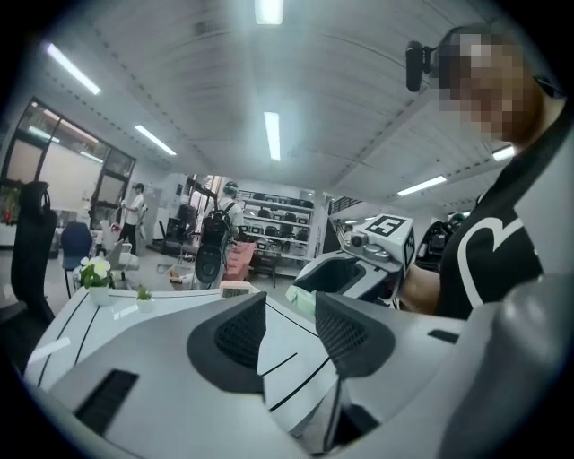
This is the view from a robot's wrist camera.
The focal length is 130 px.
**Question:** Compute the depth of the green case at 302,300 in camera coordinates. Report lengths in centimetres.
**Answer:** Approximately 13.3 centimetres.

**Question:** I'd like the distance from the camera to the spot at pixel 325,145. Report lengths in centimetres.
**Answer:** 233.2 centimetres, roughly.

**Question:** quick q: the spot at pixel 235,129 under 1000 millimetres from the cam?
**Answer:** no

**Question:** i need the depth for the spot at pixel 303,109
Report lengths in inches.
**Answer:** Around 62.7 inches.

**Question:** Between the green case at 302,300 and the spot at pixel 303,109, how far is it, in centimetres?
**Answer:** approx 232.6 centimetres

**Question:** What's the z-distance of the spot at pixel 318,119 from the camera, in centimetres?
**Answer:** That's 173.1 centimetres.

